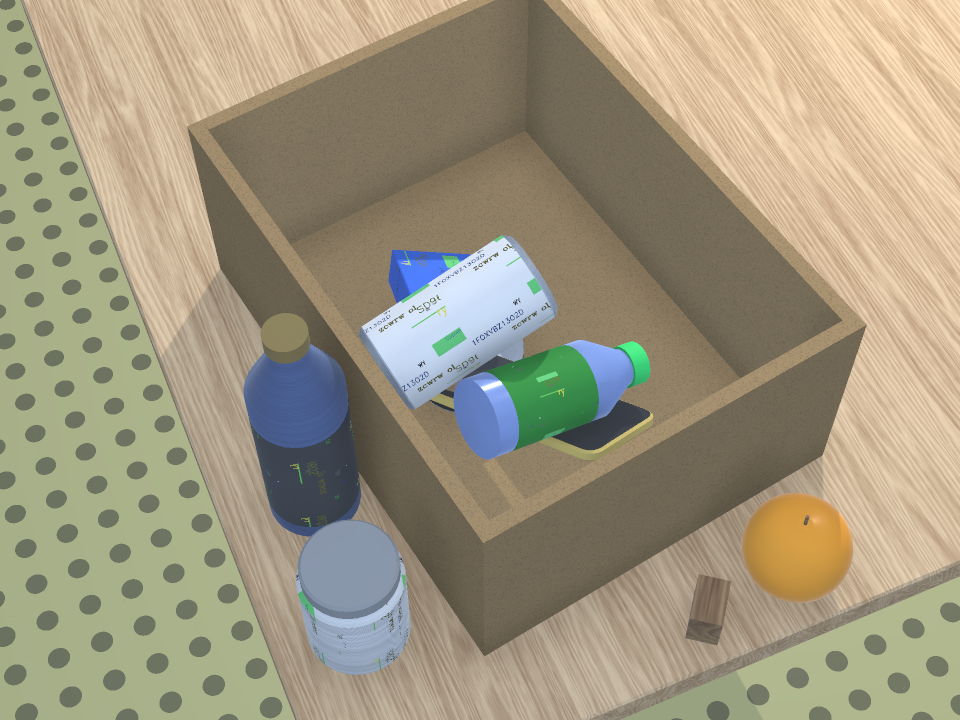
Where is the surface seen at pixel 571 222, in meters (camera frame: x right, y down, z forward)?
(0.075, -0.113, 1.317)

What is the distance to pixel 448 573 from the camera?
42.73 inches

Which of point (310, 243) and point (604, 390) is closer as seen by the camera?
point (604, 390)

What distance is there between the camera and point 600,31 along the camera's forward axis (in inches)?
56.83

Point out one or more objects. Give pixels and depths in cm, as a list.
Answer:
- jar (353, 597): 102.0 cm

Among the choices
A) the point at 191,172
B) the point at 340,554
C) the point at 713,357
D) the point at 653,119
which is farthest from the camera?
the point at 191,172

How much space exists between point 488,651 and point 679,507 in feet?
0.54

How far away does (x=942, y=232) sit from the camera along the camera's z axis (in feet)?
4.31

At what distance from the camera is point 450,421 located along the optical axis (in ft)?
3.97

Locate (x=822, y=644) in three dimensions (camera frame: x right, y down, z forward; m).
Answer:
(0.413, 0.343, 1.926)

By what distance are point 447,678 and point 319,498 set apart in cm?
15.3

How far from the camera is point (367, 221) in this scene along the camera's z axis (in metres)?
1.32

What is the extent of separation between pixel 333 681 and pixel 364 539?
0.12 metres

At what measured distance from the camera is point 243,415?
3.995 feet

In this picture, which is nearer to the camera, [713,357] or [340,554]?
[340,554]

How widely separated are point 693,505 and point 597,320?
0.665 ft

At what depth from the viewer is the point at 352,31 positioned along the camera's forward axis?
1445 mm

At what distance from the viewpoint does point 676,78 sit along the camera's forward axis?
1.41 metres
